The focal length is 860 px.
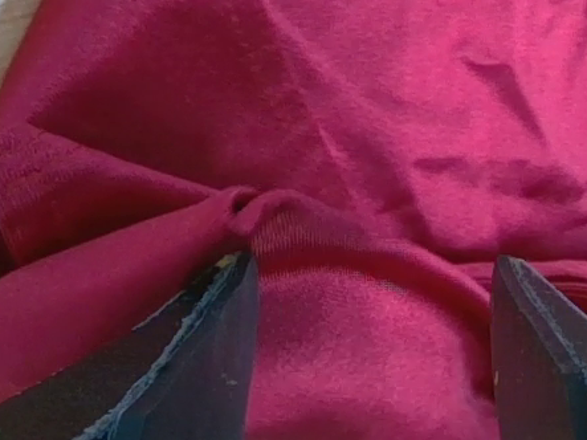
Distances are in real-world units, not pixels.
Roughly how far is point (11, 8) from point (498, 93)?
136 mm

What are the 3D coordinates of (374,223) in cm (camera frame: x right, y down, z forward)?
(2.0, 0.1, 20.7)

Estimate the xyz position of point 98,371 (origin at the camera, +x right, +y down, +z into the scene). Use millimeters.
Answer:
(-21, 16, 97)

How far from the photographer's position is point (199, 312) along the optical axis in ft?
0.38

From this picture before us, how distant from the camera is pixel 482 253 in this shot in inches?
9.46

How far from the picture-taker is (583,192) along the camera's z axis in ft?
0.88

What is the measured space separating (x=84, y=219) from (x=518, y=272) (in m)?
0.08

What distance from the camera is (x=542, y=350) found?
102 millimetres

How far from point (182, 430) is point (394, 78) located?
133mm

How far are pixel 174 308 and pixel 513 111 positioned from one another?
0.15 metres

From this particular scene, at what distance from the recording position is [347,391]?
189mm

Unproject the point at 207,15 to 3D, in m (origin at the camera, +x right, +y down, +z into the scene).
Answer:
(-0.017, -0.041, 0.174)

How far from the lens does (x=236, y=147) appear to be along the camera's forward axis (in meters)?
0.18

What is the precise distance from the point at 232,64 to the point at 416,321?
7.3 cm

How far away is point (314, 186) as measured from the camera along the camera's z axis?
19.6cm

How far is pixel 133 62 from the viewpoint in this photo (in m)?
0.17

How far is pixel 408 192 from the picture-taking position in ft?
0.71

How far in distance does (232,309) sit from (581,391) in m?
0.05
